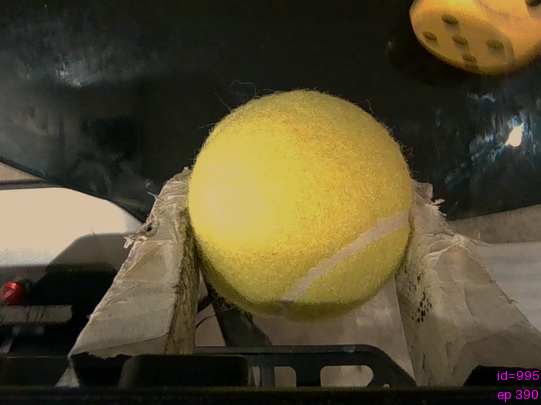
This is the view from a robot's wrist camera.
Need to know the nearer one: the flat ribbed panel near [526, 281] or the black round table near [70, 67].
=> the black round table
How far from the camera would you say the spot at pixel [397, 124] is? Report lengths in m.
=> approximately 0.205 metres
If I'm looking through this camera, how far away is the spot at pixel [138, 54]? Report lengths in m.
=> approximately 0.207 metres
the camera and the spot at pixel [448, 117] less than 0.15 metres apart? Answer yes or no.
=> no
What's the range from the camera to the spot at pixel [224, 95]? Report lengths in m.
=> approximately 0.209 metres
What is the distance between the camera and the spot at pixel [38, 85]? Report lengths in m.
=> approximately 0.214 metres
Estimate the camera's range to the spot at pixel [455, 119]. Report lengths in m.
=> approximately 0.202 metres
